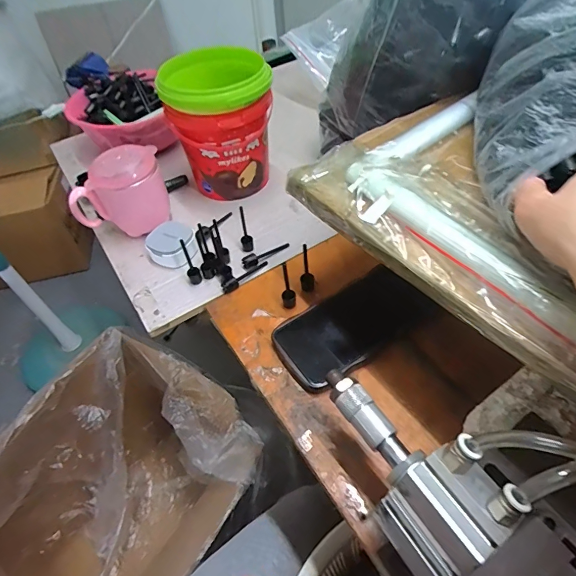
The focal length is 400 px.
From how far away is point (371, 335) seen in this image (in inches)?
15.10

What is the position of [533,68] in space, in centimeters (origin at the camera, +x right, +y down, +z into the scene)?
(18.1, -16.1, 29.3)

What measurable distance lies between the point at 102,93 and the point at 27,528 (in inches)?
33.44

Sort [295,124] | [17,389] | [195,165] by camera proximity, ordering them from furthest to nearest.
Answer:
[17,389]
[295,124]
[195,165]

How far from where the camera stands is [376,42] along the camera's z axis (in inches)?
14.93

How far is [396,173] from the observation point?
0.32 metres

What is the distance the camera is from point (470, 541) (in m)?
0.20

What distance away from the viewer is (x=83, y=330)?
55.63 inches

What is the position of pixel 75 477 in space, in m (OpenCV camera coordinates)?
(-0.432, 0.386, 0.810)

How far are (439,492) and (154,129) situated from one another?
1.949 ft

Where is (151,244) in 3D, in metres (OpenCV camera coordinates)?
(-0.166, -0.053, 0.485)

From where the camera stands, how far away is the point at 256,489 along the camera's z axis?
58.0 centimetres

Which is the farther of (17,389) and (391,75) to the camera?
(17,389)

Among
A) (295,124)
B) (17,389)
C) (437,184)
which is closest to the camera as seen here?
(437,184)

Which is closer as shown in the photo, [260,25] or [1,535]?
[1,535]

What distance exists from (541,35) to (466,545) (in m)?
0.35

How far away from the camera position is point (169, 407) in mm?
698

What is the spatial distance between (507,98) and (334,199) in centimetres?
15.1

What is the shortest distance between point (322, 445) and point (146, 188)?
340 millimetres

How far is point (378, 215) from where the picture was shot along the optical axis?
0.30 meters

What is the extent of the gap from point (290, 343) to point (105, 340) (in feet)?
1.63

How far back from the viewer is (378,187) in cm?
30.7

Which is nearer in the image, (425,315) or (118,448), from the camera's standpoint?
(425,315)
